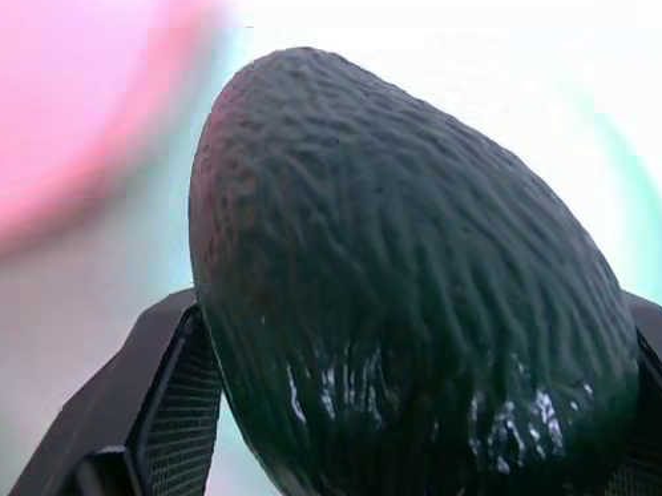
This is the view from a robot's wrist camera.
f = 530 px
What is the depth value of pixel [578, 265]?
Approx. 63 millimetres
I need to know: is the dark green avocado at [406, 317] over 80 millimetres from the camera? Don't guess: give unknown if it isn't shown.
Nope
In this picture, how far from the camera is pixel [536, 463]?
Approx. 55 millimetres
